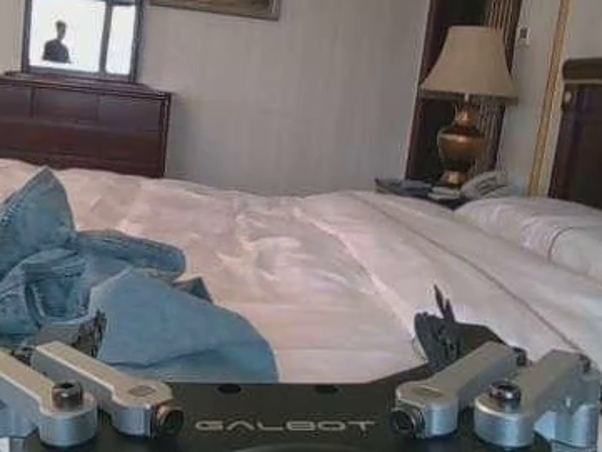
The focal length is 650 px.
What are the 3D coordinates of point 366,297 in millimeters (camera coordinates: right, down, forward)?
(113, 126, 1200)

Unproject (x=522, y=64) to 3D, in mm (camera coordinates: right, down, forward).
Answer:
(997, -738, 3021)

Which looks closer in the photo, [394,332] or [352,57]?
[394,332]

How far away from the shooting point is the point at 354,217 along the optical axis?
5.639ft

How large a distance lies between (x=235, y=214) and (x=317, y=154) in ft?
8.231

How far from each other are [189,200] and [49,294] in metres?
1.089

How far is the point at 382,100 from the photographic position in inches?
168.96

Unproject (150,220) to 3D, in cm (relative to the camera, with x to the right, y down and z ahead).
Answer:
(-36.6, -1.3, 156.5)

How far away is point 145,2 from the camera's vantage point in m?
3.856

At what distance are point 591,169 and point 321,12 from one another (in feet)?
7.256

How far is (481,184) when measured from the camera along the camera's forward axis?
2793 millimetres

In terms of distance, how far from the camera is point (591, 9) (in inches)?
100.36

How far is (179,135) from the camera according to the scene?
408.4 cm

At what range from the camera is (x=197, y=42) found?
3.981 metres

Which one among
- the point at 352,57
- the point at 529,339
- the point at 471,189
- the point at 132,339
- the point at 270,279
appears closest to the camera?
the point at 132,339

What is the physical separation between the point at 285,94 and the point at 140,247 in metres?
3.443

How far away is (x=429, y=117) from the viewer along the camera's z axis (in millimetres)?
4215

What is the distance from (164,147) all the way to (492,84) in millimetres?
1762

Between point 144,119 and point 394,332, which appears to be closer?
point 394,332

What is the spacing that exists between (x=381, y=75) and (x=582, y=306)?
10.989 feet

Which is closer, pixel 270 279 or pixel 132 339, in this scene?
pixel 132 339

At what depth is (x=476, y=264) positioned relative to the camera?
52.03 inches

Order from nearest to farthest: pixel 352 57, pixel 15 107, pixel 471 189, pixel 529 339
1. pixel 529 339
2. pixel 471 189
3. pixel 15 107
4. pixel 352 57
